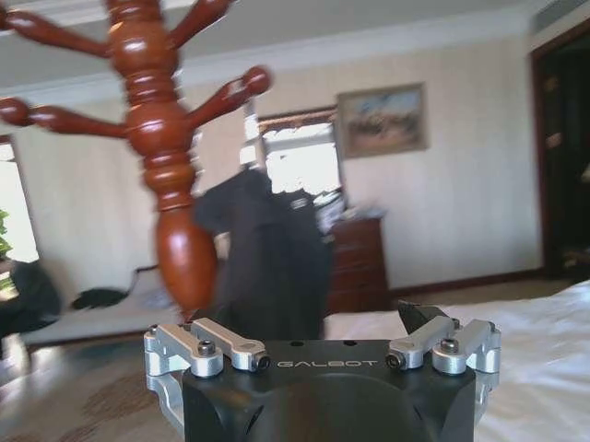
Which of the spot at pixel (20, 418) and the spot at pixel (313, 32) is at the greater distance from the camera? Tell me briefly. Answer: The spot at pixel (313, 32), I'd say.
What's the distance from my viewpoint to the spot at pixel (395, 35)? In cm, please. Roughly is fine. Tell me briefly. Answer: Roughly 332 cm from the viewpoint.
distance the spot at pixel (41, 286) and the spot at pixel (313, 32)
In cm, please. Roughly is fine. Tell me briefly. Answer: About 316 cm apart.
